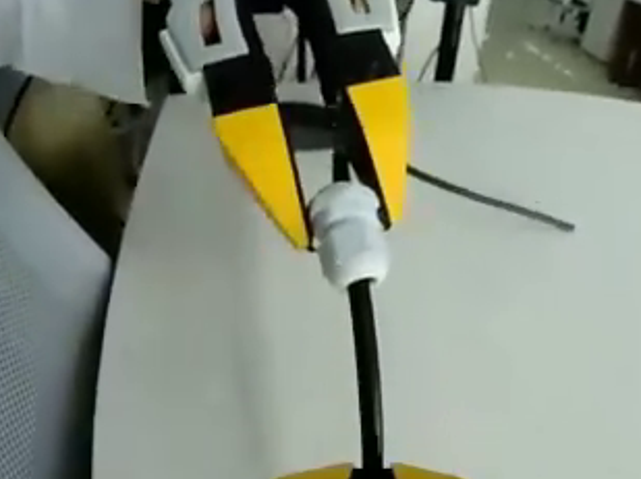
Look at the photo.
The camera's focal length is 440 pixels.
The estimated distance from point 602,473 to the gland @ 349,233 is 8.4 in.
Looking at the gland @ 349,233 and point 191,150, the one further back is point 191,150.
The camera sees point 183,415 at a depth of 8.7 in.
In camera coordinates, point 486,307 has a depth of 11.1 in.
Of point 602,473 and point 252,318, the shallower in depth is point 602,473.
